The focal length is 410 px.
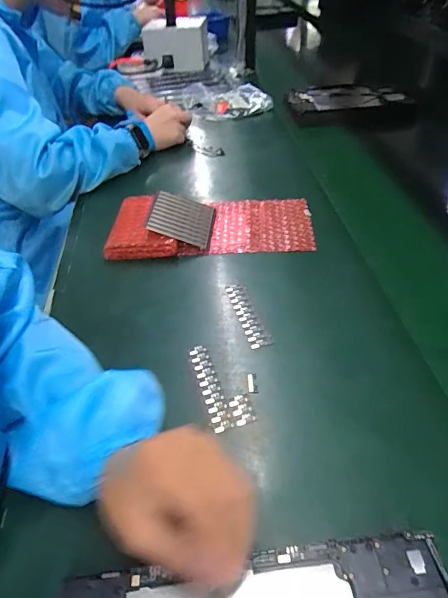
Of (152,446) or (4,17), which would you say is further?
(4,17)

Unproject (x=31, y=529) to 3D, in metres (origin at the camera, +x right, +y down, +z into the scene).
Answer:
(-0.158, 0.189, 0.324)

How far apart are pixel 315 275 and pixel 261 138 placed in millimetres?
450

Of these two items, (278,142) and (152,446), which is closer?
(152,446)

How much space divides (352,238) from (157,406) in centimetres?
35.0

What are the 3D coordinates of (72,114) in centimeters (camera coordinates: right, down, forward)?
(-32.8, -39.9, 88.9)

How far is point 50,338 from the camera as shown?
35.8 cm

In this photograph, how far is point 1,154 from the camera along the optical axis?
611mm

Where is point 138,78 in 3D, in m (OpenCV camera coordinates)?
(-0.218, -0.561, 1.051)

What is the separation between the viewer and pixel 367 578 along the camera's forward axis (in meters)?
0.241

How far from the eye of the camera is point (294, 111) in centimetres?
84.7

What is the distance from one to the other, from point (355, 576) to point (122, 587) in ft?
0.476

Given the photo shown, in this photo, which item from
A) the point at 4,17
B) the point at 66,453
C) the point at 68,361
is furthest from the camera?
the point at 4,17

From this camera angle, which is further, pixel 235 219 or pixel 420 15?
pixel 420 15

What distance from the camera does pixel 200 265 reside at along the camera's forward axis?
0.510 meters

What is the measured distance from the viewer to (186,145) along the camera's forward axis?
2.504 ft

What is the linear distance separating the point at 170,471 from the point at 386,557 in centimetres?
14.6

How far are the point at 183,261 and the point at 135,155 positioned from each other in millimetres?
270

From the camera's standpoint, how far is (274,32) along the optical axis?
68.00 inches

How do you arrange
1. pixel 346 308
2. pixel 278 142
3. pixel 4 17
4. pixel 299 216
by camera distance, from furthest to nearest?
pixel 278 142 > pixel 4 17 > pixel 299 216 > pixel 346 308

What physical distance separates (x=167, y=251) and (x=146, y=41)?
84.4cm

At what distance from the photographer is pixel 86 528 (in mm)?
350

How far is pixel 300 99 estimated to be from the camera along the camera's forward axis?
836mm
